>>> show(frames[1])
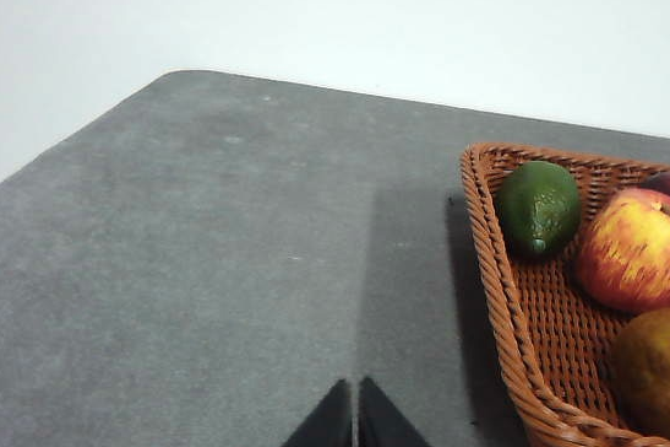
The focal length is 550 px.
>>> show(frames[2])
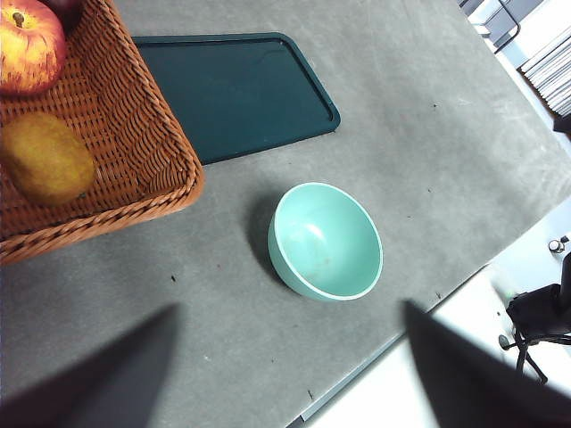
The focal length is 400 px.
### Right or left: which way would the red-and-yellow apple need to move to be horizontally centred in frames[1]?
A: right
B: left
B: left

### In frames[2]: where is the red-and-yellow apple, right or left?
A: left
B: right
A: left

